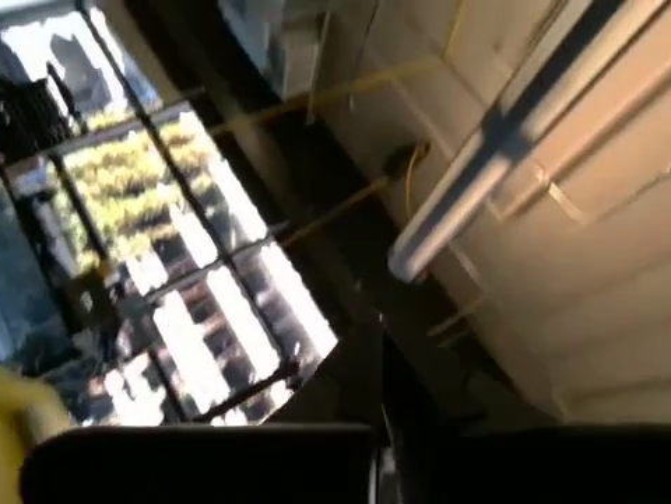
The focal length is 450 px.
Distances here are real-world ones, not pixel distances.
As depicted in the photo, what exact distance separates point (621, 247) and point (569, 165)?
0.453 m

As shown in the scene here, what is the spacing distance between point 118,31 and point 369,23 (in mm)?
2085

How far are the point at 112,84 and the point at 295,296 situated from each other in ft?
6.790

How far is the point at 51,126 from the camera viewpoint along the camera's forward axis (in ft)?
7.320

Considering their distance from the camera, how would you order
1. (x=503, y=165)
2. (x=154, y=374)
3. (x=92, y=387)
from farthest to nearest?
1. (x=154, y=374)
2. (x=92, y=387)
3. (x=503, y=165)

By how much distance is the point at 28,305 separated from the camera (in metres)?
3.220

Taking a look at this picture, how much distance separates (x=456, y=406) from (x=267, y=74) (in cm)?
356.9

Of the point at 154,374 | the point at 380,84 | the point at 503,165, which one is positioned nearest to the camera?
the point at 503,165

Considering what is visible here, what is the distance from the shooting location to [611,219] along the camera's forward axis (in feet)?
6.929

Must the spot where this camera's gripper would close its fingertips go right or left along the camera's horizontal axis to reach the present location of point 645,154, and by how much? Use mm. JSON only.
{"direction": "right", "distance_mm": 1278}

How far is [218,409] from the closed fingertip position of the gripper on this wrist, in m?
1.379

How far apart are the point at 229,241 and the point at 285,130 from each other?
95.9 centimetres

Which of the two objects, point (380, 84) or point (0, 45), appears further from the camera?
point (0, 45)

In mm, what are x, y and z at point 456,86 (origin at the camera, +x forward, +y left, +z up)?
(2497, -663, 910)

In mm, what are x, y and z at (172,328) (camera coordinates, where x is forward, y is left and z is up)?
(3376, 1227, -574)

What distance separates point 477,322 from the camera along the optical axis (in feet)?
10.285

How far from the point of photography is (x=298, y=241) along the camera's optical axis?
3296mm

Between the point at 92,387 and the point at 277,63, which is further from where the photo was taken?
the point at 277,63

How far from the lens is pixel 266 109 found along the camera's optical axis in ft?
11.626

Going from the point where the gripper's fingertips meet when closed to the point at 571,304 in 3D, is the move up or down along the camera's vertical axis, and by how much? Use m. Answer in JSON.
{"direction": "down", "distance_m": 0.268}

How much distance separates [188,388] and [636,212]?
297.7 centimetres

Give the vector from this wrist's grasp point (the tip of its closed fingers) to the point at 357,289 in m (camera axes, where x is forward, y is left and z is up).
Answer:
(3.163, -0.145, -0.248)

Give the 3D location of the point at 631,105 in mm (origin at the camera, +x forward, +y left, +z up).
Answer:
(1845, -1202, 594)

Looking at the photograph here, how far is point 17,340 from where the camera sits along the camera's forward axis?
3.141 m

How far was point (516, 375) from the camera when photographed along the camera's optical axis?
3.048 m

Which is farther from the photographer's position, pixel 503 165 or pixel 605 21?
pixel 503 165

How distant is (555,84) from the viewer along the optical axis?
167.8cm
